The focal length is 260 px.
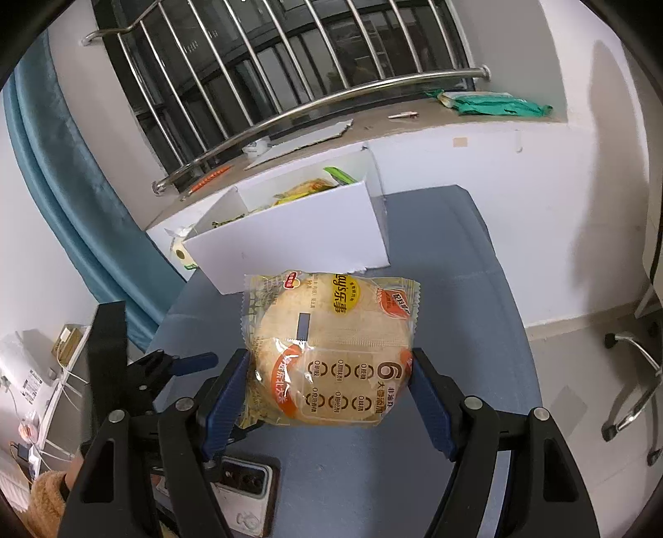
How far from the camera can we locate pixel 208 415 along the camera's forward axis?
0.067m

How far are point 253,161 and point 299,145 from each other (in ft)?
0.542

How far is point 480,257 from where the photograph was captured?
274 millimetres

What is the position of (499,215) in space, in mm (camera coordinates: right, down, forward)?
(376, -153, 446)

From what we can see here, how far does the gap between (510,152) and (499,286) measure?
32.4cm

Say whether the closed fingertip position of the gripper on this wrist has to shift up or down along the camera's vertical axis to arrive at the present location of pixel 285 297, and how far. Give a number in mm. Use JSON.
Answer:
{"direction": "up", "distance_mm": 31}

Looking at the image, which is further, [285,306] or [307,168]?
[307,168]

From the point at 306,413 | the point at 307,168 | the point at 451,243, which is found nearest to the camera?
the point at 306,413

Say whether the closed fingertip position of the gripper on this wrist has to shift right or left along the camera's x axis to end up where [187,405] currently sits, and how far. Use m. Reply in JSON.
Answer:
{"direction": "left", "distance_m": 0.048}

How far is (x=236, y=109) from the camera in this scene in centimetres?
78.0

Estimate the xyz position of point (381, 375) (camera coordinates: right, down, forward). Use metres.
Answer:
(0.024, 0.039, 0.104)

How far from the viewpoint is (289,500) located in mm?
158

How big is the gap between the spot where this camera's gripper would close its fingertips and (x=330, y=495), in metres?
0.136

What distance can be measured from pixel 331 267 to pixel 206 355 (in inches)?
7.49

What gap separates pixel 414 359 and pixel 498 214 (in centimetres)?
51.1

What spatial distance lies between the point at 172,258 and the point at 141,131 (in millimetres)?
568

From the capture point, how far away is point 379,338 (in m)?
0.110

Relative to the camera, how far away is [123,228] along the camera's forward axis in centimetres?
57.2

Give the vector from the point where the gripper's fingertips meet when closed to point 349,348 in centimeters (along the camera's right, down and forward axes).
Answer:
(0.9, -0.9, -2.1)

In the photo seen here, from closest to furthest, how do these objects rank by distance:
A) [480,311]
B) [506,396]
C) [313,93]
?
[506,396], [480,311], [313,93]

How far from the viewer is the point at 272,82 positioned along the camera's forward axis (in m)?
0.701

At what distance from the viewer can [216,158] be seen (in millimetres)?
1020

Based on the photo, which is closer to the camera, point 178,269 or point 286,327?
point 286,327

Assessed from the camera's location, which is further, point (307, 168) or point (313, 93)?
point (313, 93)

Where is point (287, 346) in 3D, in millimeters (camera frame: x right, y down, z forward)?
(-17, 27, 110)

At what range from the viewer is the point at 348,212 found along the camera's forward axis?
0.885 feet

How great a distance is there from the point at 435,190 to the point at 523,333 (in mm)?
325
